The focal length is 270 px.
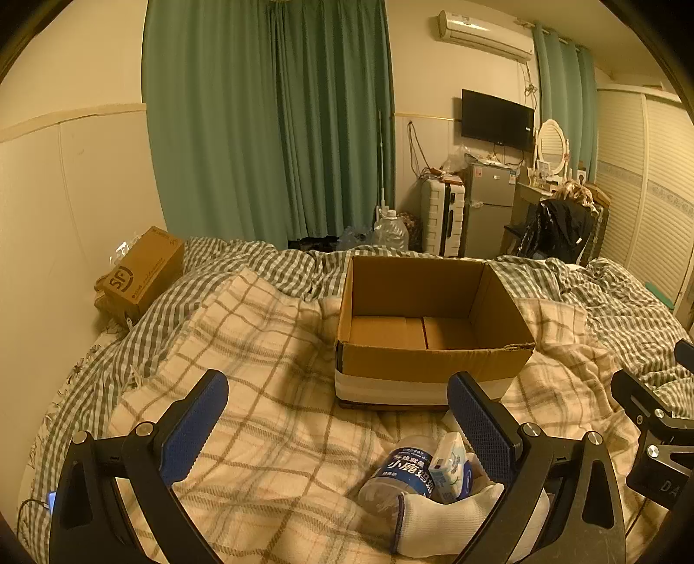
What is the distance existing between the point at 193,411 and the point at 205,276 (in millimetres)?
410

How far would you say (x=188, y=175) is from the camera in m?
0.862

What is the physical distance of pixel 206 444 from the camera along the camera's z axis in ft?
0.644

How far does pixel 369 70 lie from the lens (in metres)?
1.581

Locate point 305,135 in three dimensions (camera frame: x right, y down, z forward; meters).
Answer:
(-0.266, -1.367, 1.946)

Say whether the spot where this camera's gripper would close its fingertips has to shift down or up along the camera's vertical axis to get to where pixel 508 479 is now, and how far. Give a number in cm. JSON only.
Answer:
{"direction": "down", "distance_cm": 1.8}

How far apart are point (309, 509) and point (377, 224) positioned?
167.0 centimetres

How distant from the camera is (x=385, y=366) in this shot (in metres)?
0.246

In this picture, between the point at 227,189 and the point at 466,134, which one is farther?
the point at 466,134

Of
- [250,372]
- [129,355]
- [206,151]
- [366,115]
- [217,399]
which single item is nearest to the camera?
[217,399]

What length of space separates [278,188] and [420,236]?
118.6 centimetres

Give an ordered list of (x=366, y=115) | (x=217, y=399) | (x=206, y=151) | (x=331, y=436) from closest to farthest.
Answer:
(x=217, y=399) → (x=331, y=436) → (x=206, y=151) → (x=366, y=115)

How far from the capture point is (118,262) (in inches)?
16.55

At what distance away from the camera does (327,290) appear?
0.506 m

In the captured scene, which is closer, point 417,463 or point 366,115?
point 417,463

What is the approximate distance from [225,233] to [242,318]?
1.000 m

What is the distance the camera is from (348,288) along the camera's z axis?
34.7 cm

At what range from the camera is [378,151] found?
2016mm

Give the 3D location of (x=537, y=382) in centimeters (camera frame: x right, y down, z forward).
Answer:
(27.4, 11.7, 27.6)

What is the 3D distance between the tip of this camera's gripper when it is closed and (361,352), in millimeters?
113

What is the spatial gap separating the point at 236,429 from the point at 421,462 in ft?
0.582

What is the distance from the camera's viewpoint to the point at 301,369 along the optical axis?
0.322 m

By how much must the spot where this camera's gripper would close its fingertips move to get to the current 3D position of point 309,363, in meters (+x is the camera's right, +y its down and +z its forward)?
(-0.035, 0.051, 0.206)

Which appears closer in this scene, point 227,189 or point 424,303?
point 424,303

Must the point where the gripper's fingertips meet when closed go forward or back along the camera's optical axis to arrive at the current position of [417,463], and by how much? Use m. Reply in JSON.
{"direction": "forward", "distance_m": 0.069}

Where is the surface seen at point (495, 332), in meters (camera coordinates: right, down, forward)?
(0.220, 0.048, 0.323)

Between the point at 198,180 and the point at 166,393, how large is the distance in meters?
1.033
